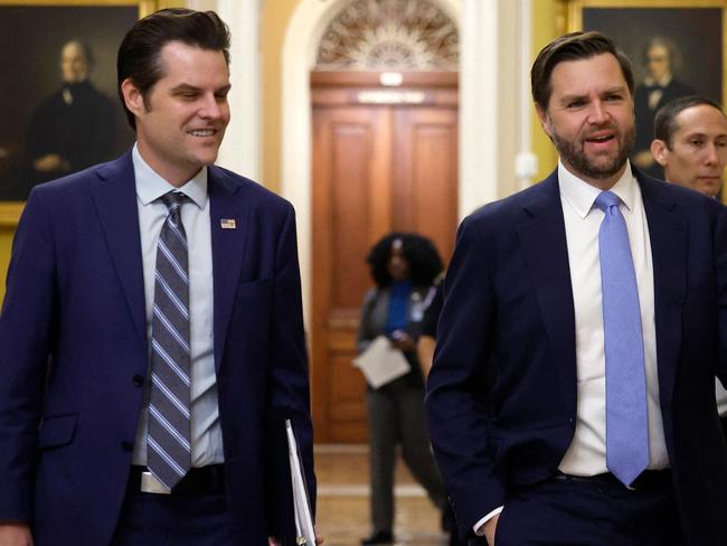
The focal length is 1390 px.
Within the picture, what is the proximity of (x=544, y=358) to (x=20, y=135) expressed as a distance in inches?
212

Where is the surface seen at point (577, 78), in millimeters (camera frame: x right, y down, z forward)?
(448, -406, 2916)

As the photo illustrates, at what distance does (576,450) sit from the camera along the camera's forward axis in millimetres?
2811

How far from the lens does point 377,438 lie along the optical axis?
26.2 feet

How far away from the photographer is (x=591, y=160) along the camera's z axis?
2.89 metres

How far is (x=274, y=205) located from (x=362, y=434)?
10.1 meters

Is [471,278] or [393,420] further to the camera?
[393,420]

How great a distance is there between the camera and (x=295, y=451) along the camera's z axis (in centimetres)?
277

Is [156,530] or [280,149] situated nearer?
[156,530]

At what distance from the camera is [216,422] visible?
9.37 feet

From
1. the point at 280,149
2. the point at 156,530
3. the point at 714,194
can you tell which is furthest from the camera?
the point at 280,149

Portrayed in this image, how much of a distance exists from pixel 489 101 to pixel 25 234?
5532 mm

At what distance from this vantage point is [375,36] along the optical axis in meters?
12.6

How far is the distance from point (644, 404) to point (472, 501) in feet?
1.34

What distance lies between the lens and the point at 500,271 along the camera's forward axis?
2.95 metres

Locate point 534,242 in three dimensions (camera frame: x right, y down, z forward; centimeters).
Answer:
(36, -6, 292)

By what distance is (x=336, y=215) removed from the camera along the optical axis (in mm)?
13086

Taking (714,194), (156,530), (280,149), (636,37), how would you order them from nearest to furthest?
(156,530) < (714,194) < (636,37) < (280,149)

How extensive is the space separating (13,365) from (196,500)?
0.46 m

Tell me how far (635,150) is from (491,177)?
931 mm

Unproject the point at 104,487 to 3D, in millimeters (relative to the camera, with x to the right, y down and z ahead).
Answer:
(-513, 425, 2762)

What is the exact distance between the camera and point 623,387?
276 cm
